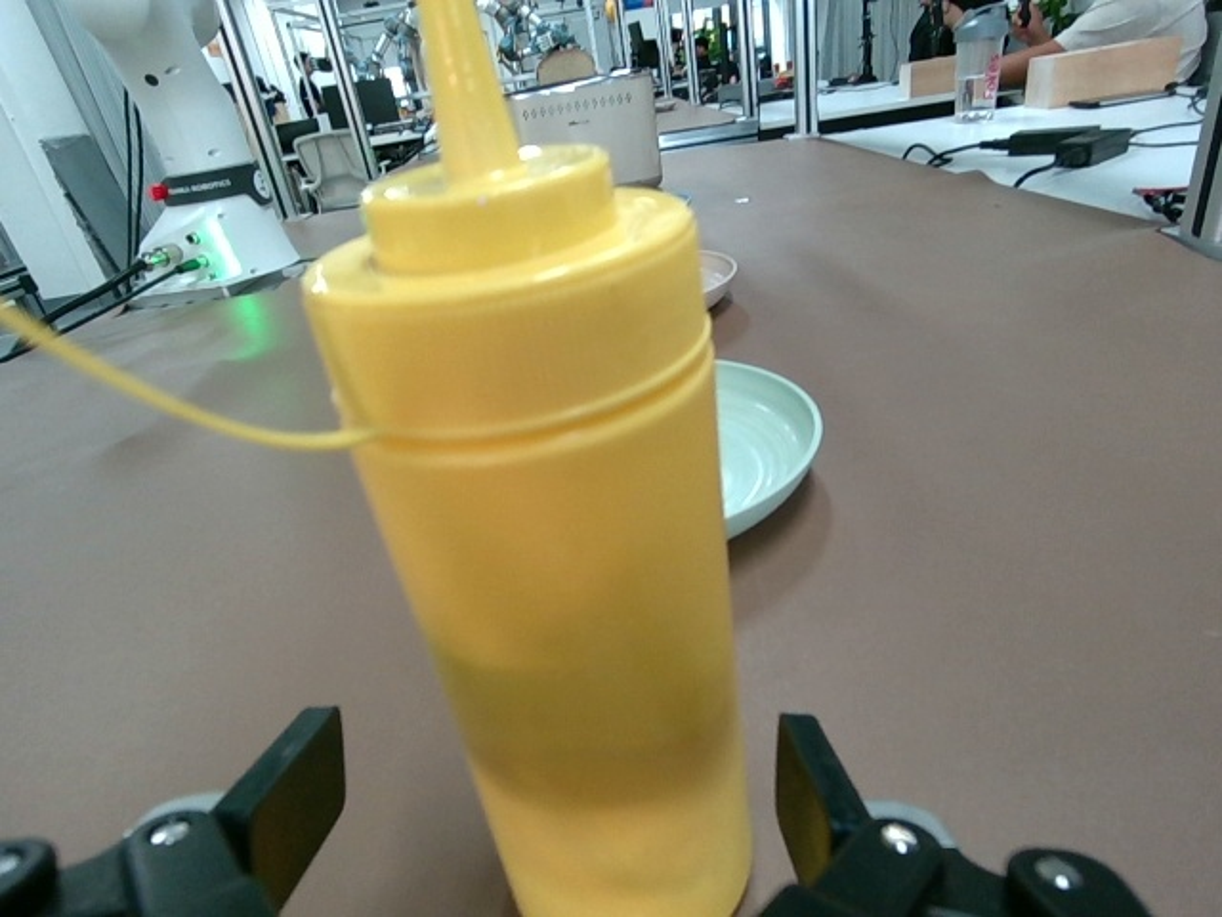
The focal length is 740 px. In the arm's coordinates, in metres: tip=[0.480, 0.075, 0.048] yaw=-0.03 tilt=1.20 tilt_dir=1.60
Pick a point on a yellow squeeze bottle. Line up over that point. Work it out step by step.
Yellow squeeze bottle: pixel (510, 325)
Going straight down, the gripper lands at: (567, 730)
Gap right in the picture ~ 0.015 m (as if seen from straight overhead; perspective puts the point's pixel left of the landing spot)
Gap up in the picture ~ -0.035 m (as if seen from straight overhead; perspective puts the point's pixel above the landing spot)
Picture right, in the arm's axes = (cos(yaw), sin(yaw)) = (cos(-0.03), sin(-0.03)) = (1.000, -0.030)
Picture up, in the arm's axes = (-sin(yaw), cos(yaw)) = (0.030, 1.000)
Move = gap right * picture right + gap up * picture up = 0.015 * (1.000, -0.030) + (-0.035) * (0.030, 1.000) = (0.014, -0.035) m
Goal = tip + move = (0.480, 0.075) + (0.014, -0.035) = (0.494, 0.040) m
Distance to move = sqrt(0.014**2 + (-0.035)**2) = 0.038 m
Lined up already (within 0.02 m)? 0.038 >= 0.02, so no
